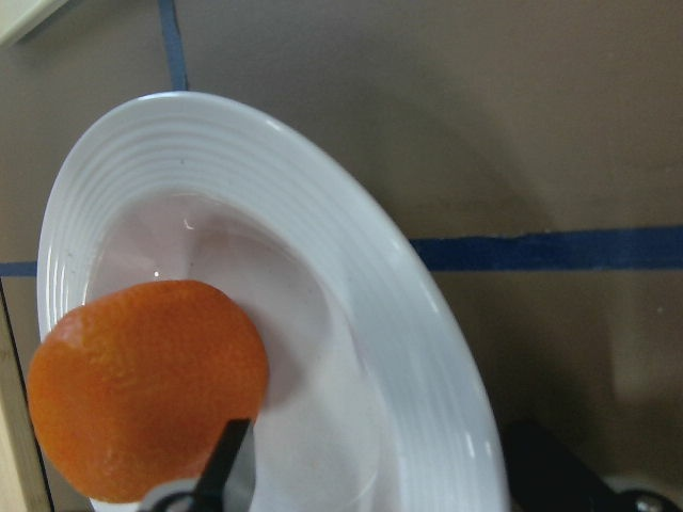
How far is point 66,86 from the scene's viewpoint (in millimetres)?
245

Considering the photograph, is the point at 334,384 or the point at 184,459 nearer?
the point at 184,459

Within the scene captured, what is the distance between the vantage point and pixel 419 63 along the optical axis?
13.4 centimetres

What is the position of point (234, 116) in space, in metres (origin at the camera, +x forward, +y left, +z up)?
(0.135, 0.031, 0.037)

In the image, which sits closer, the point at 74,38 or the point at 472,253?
the point at 472,253

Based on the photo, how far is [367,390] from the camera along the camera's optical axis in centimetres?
15.6

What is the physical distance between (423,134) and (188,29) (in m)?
0.108

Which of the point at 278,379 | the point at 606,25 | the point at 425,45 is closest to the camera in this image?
the point at 606,25

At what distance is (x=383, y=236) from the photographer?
0.114 metres

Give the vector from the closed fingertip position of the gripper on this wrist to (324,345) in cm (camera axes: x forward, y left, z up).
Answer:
(0.5, 1.8, 2.9)

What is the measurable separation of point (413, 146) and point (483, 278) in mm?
42

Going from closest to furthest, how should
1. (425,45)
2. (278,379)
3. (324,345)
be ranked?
(425,45), (324,345), (278,379)

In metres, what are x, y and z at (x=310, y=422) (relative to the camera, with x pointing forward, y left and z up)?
(0.178, 0.014, -0.062)

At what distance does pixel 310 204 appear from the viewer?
0.416 ft

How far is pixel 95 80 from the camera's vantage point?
22.8cm

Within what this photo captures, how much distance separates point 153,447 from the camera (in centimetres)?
14.1

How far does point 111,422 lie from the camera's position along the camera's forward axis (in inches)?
5.46

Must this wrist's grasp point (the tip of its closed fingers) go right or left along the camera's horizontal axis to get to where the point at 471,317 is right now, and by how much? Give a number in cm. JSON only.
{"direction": "right", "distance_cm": 2.4}

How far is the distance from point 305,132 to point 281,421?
0.353 feet

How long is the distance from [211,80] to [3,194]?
8.57 inches

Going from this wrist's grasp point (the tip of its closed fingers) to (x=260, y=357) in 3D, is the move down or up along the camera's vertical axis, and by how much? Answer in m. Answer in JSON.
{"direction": "up", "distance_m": 0.022}

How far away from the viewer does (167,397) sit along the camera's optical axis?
0.467 feet

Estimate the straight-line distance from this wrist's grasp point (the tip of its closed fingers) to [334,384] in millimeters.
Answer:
23

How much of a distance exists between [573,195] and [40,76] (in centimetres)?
27.0

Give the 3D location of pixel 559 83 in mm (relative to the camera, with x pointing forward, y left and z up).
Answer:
(115, -50, 40)
